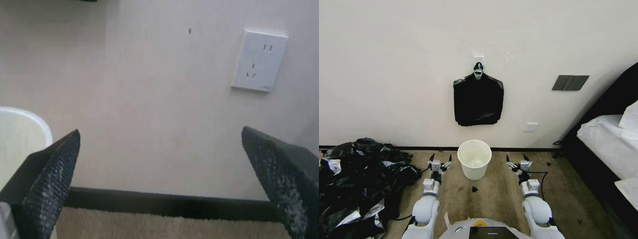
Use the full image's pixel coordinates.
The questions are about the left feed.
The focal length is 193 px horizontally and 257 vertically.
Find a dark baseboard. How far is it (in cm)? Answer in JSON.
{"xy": [175, 205], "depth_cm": 55.0}
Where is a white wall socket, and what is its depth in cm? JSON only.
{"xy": [258, 60], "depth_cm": 39.5}
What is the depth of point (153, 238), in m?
0.514
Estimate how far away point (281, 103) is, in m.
0.436
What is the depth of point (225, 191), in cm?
53.7
